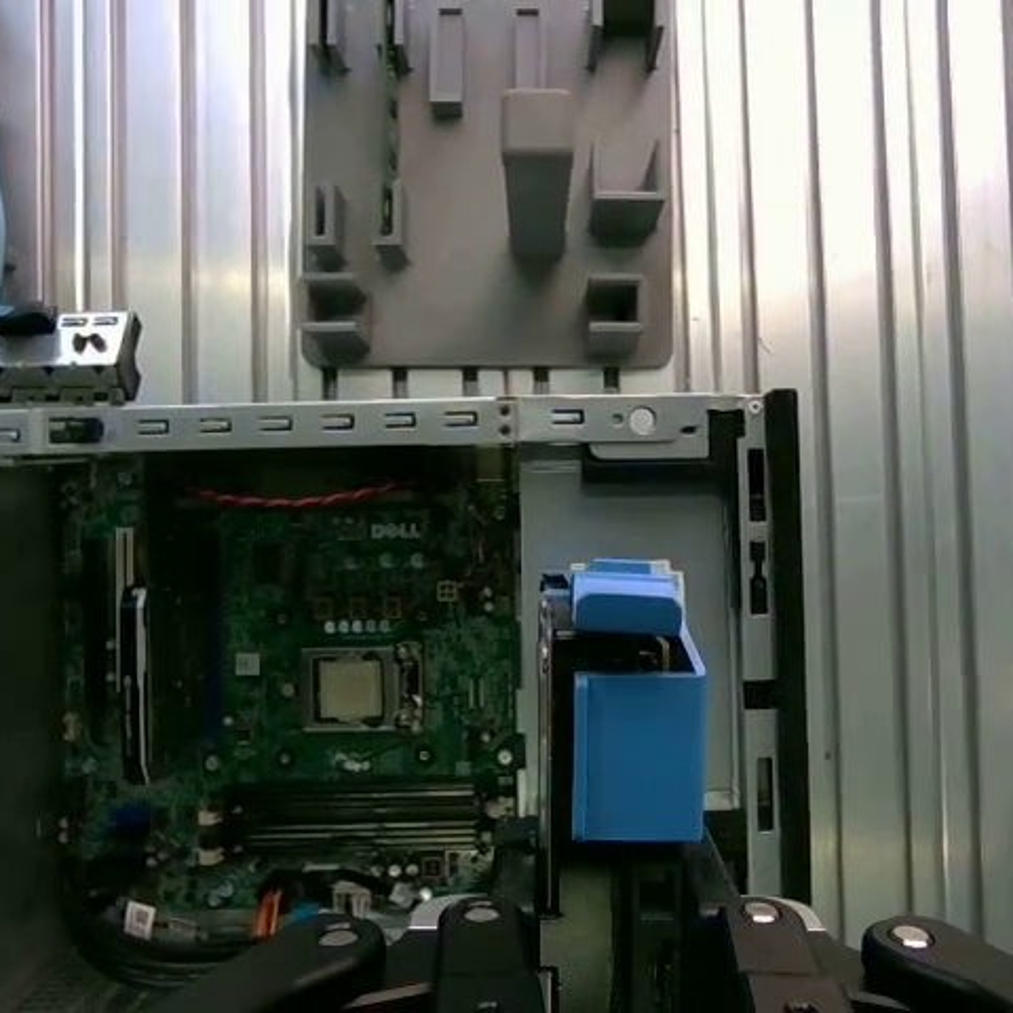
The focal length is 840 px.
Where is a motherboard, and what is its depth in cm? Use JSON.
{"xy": [290, 655], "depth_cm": 44.7}
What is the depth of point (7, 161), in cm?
46.9
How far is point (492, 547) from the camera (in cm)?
45.1
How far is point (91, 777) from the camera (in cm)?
44.4
